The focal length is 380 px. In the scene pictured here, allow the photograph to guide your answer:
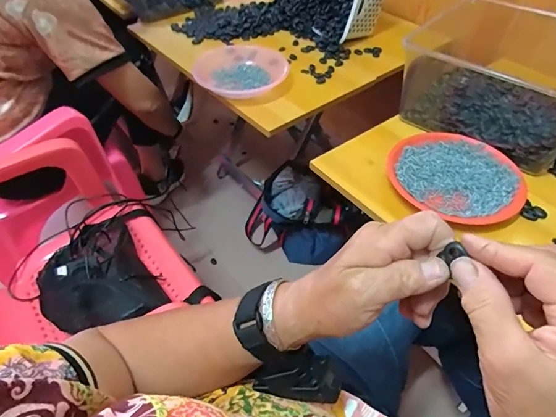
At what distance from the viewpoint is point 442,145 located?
2.026ft

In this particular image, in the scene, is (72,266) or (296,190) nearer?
(72,266)

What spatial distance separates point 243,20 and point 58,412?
3.218ft

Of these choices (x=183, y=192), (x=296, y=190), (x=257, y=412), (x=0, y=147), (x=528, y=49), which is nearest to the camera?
(x=257, y=412)

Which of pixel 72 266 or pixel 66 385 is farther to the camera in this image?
pixel 72 266

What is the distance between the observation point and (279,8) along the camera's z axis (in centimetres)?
99.3

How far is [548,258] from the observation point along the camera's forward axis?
0.624 feet

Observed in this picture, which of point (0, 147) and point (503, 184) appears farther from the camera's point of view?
point (0, 147)

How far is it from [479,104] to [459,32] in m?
0.34

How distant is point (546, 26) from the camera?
0.74 m

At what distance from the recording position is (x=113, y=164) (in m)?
0.92

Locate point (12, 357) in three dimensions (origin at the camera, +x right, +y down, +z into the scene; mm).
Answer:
(-156, 87, 220)

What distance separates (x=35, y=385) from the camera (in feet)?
0.67

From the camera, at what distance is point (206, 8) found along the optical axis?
1.02 meters

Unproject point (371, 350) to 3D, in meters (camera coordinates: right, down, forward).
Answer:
(0.125, 0.190, 0.502)

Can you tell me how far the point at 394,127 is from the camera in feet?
2.27

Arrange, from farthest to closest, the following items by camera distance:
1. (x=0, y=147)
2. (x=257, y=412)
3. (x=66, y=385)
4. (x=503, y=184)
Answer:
(x=0, y=147)
(x=503, y=184)
(x=257, y=412)
(x=66, y=385)

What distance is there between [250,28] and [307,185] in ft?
1.42

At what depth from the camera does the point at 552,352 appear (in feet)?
0.58

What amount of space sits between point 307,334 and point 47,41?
27.42 inches

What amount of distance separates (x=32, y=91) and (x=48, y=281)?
0.36 meters

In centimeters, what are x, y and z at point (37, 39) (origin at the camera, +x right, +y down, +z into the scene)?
(-42.0, -29.5, 65.5)

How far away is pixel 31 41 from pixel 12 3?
0.233 feet
